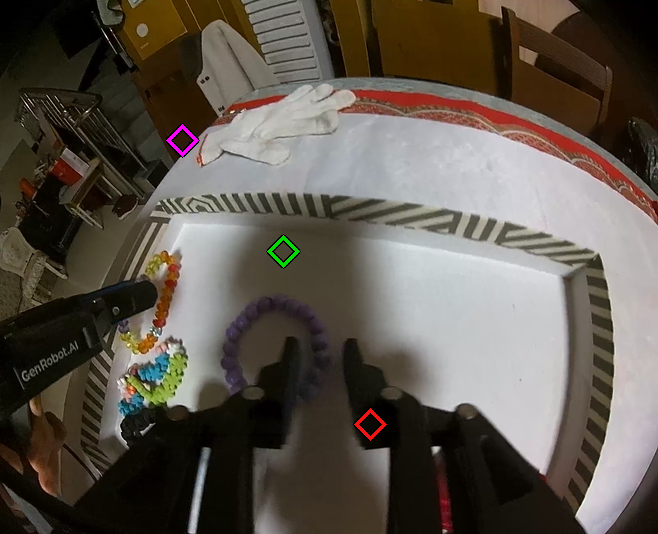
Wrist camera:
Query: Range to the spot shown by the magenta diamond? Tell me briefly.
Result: Estimated at 73.9cm.
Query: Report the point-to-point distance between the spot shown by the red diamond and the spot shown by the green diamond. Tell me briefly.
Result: That's roughly 12.1cm.
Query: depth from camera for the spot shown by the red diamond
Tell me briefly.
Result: The depth is 7.0cm.
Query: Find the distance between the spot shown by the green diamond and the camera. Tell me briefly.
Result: Somewhere near 16.5cm.
